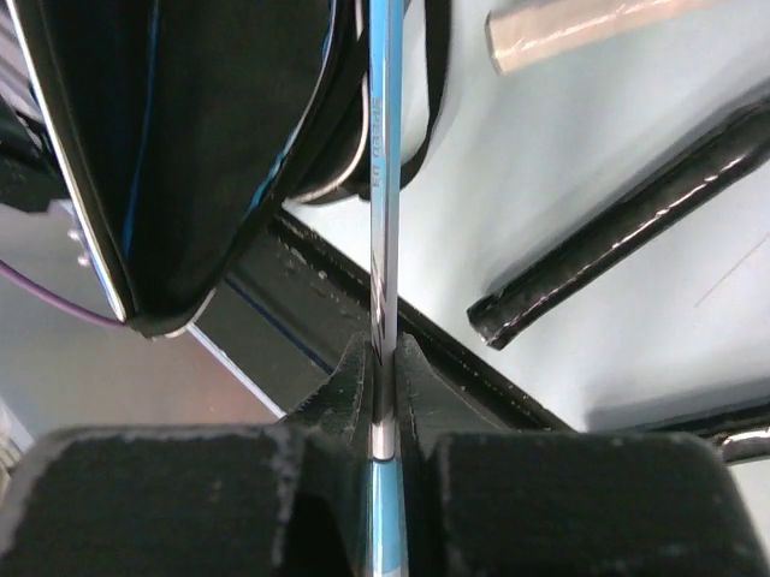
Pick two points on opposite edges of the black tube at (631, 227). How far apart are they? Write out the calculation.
Real size ~ 2.4 cm
Opposite edges: (615, 204), (644, 244)
Size in pixels = sqrt((644 - 615)**2 + (244 - 204)**2) = 49 px
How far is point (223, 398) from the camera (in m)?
0.411
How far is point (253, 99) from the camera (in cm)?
28.8
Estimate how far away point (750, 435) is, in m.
0.214
